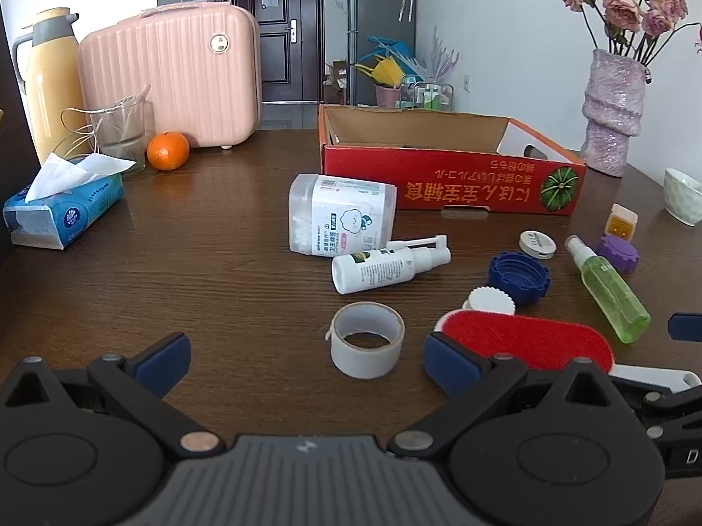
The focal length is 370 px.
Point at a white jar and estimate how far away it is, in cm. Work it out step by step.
Position in the image: (335, 216)
Edge pixels: (289, 212), (393, 222)
Size in pixels = sqrt((393 - 289)^2 + (222 - 212)^2) = 104 px
Real size: about 8.2 cm
Depth = focal length * real size / size in pixels = 370 * 8.2 / 104 = 29.2 cm
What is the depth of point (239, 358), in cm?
22.4
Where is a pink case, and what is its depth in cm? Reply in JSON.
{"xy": [197, 57], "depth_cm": 48.2}
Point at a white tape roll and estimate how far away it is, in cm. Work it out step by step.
Position in the image: (360, 317)
Edge pixels: (328, 331), (401, 349)
Size in pixels = sqrt((401 - 328)^2 + (349 - 331)^2) = 75 px
Real size: about 4.4 cm
Depth = focal length * real size / size in pixels = 370 * 4.4 / 75 = 21.7 cm
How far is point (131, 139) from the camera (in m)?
0.489
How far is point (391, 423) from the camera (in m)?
0.181
